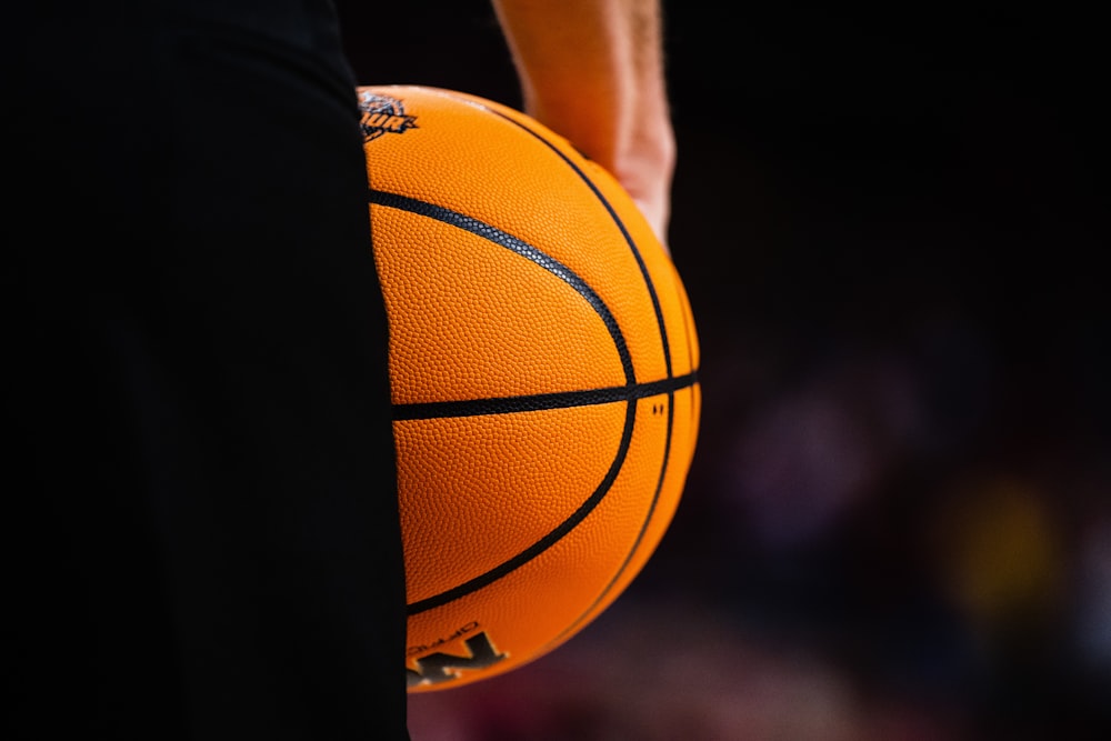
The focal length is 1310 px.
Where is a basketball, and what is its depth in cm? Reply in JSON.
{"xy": [522, 379], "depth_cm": 49.9}
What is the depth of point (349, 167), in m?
0.39
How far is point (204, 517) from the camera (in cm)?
36.5
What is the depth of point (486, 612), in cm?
53.1
